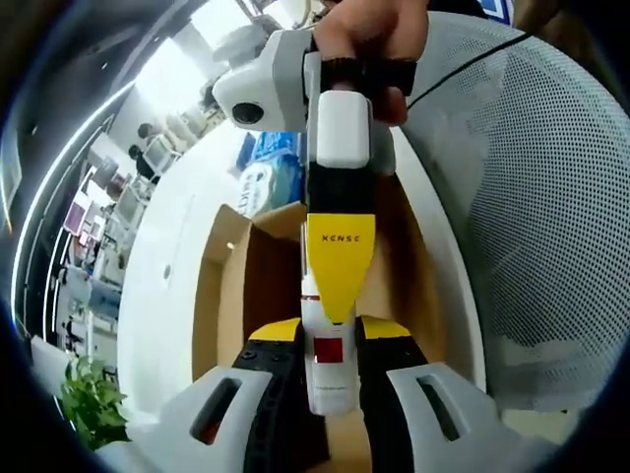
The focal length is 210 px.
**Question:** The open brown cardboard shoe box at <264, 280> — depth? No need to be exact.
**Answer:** 20 cm from the camera.

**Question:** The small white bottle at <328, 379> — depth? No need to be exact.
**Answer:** 9 cm from the camera.

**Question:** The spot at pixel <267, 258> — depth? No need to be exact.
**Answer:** 21 cm from the camera.

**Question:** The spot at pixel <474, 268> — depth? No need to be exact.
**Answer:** 17 cm from the camera.

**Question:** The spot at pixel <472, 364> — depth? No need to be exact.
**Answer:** 13 cm from the camera.

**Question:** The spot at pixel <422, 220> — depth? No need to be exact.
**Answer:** 23 cm from the camera.

